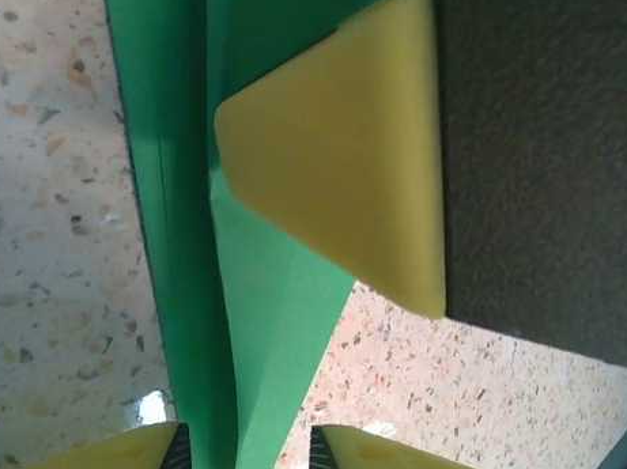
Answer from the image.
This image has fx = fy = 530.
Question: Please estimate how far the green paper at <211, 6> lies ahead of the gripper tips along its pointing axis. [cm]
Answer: 4.2

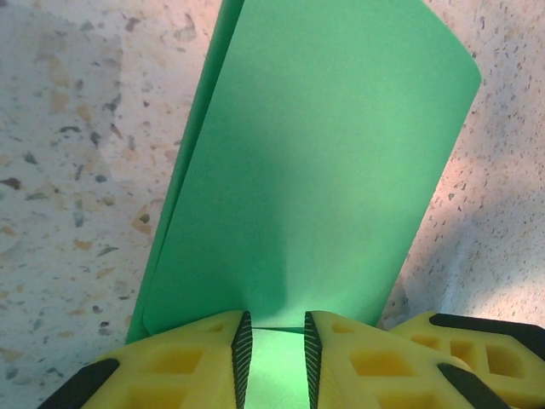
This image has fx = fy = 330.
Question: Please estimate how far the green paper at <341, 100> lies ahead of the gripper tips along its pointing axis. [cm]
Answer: 2.6

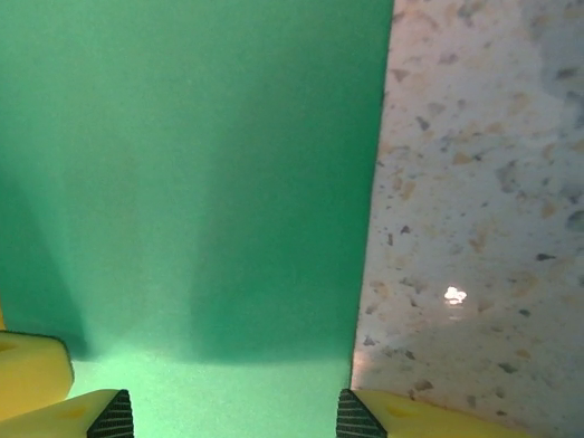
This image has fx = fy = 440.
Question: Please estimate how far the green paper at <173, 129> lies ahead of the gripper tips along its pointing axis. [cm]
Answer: 2.0

